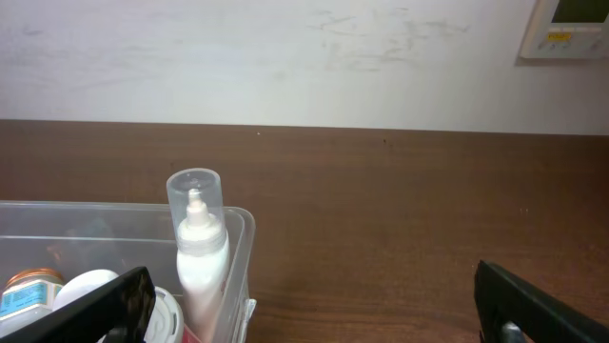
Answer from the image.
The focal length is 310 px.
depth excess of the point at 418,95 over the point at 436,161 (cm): 8
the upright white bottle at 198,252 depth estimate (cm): 18
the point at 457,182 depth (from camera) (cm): 45
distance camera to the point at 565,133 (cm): 60
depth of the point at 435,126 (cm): 61
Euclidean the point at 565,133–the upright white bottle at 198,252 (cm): 73
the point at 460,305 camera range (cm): 27
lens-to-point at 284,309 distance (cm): 27
